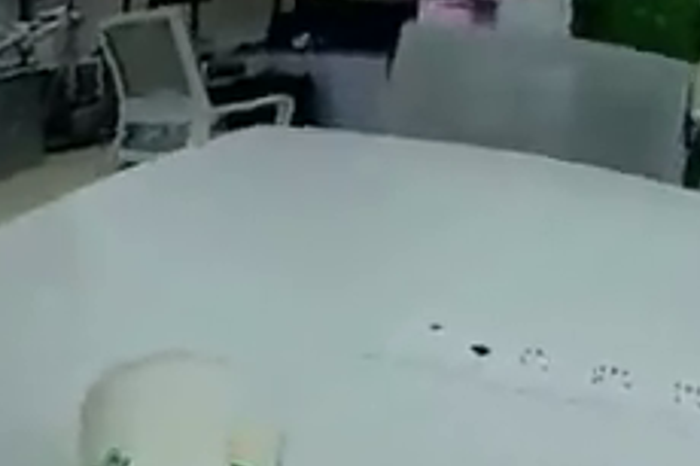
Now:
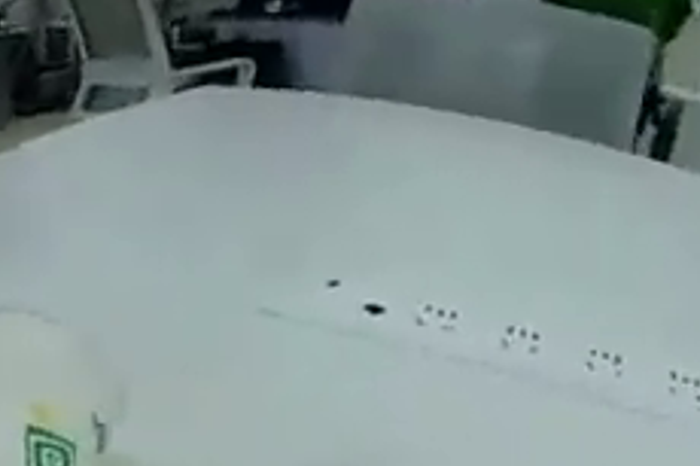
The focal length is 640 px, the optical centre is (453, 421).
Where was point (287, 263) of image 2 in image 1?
[385, 306]
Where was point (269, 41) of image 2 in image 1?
[299, 75]
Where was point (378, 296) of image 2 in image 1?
[476, 338]
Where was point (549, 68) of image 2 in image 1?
[593, 104]
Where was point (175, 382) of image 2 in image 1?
[306, 420]
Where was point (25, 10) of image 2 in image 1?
[53, 47]
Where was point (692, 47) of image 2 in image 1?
out of view
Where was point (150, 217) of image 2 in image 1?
[240, 261]
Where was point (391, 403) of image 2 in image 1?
[509, 436]
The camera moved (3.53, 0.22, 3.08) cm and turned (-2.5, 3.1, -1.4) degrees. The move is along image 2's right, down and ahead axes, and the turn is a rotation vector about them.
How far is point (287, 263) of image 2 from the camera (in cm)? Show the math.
Match in image 1: (385, 306)
Lens distortion: too large to triangulate
Depth ≈ 35.5 cm
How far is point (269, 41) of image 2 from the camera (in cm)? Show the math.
Match in image 1: (299, 75)
Lens distortion: too large to triangulate
Depth ≈ 326.3 cm
